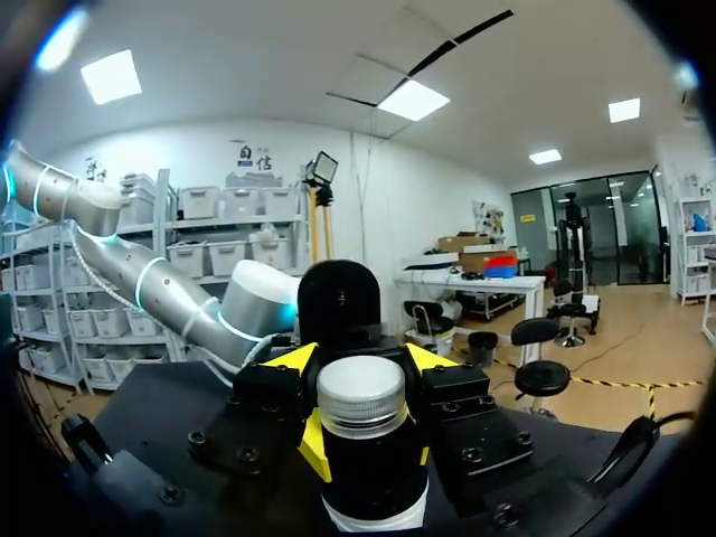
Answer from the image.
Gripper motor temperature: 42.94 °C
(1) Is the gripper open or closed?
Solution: The gripper is closed around a bottle-like object.
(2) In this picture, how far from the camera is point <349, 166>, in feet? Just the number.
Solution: 7.9
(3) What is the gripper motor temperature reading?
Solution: The gripper motor temperature is 42.94 °C.
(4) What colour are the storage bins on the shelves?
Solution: White or light grey
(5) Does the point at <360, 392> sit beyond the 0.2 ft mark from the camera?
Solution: yep
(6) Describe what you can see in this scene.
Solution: A wide-angle wrist view shows a bottle-like object between the gripper's fingers, above a dark tabletop, with a robot arm on the left. Behind it is a bright room with shelves of storage bins along a white wall. On the right there is a white table with boxes on it, some black stools and a glass partition at the back.
